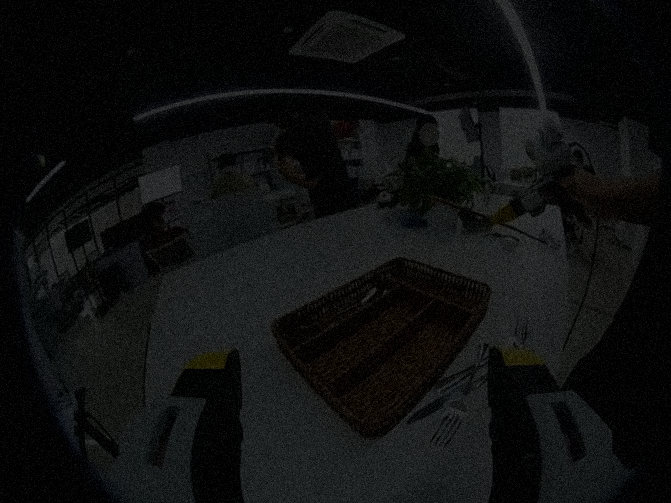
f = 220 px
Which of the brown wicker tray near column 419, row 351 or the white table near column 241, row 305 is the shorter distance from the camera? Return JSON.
{"value": "brown wicker tray"}
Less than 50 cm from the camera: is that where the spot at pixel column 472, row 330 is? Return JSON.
{"value": true}
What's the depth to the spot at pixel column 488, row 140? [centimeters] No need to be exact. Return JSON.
{"value_cm": 406}
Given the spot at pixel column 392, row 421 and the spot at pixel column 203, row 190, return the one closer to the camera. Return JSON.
{"value": "spot at pixel column 392, row 421"}
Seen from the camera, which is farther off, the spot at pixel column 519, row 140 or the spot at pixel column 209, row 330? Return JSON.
{"value": "spot at pixel column 519, row 140"}
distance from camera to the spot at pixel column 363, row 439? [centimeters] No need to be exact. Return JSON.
{"value_cm": 20}
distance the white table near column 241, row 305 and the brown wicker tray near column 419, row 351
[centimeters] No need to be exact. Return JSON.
{"value_cm": 43}
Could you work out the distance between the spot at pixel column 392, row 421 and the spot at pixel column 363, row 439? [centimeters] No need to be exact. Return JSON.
{"value_cm": 4}
